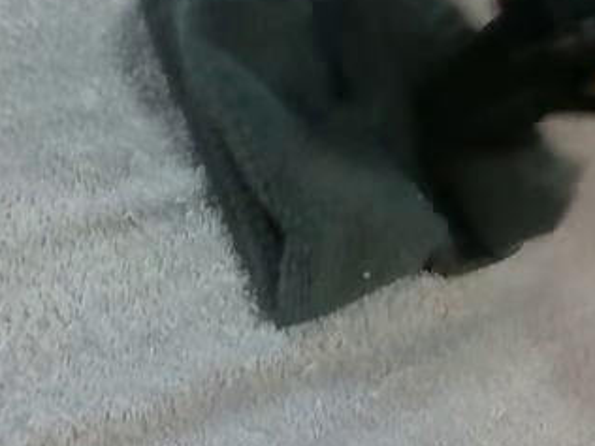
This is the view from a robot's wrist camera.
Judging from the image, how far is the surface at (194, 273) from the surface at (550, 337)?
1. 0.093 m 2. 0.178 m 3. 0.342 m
2
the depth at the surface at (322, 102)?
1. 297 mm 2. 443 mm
2
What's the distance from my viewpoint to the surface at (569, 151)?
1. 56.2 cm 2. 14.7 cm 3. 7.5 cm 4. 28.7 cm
1
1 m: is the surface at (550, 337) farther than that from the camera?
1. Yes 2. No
2
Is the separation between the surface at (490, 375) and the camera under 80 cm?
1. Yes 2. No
1
